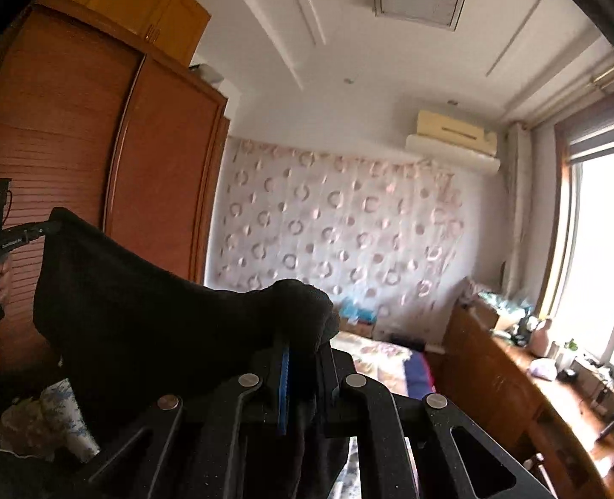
1. From the camera, how far is the cluttered wooden desk at (515, 377)?
Options: 1.1 m | 0.7 m
1.1 m
2. Say the depth of the wooden wardrobe at (89, 164).
Options: 1.8 m | 0.8 m
0.8 m
3. how far away is the point at (467, 356) from the camera in this shot
Options: 0.4 m | 0.8 m | 0.2 m | 1.7 m
1.7 m
4. What depth does the camera see the floral cover at (383, 360) at?
Options: 1.6 m | 3.2 m
1.6 m
5. please estimate depth for the point at (444, 121)
Options: 1.9 m | 1.0 m | 0.5 m
1.9 m
6. How far is the point at (223, 180) from where the picture was taken?
Options: 1.8 m | 2.6 m
2.6 m
